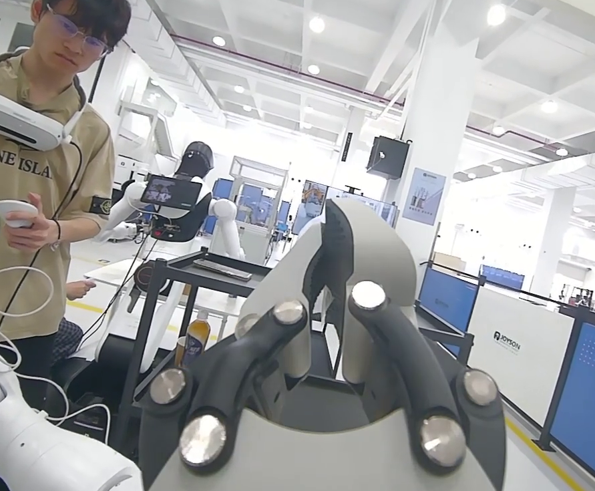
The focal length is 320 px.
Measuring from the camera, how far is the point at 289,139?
6.921 m

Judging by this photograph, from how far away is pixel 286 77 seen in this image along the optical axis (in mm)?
6075

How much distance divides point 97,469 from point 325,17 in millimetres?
5606

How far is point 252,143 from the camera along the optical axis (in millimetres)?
6969

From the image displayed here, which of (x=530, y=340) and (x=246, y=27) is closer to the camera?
(x=530, y=340)

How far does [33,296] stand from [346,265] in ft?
3.061

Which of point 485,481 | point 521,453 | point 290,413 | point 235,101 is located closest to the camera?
point 485,481

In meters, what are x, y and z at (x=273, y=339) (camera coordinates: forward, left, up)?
(0.082, 0.006, -0.024)

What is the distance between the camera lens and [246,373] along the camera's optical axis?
0.076 metres

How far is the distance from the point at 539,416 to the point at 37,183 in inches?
127.39

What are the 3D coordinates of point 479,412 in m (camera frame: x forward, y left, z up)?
(0.064, -0.037, -0.035)

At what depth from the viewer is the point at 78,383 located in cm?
143.1

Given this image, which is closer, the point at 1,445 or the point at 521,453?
the point at 1,445

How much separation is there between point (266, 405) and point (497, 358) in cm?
337.1

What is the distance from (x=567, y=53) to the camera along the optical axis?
3879 millimetres

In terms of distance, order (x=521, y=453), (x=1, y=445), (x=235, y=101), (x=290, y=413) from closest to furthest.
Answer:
(x=1, y=445) < (x=290, y=413) < (x=521, y=453) < (x=235, y=101)

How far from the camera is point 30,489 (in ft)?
1.400

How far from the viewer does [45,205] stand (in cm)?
78.6

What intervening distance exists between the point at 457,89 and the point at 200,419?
4.381m

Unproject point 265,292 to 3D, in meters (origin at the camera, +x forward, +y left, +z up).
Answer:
(0.100, 0.010, -0.016)

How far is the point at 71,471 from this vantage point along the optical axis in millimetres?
445

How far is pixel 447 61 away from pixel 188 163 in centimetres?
350.1

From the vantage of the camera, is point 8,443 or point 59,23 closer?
point 8,443
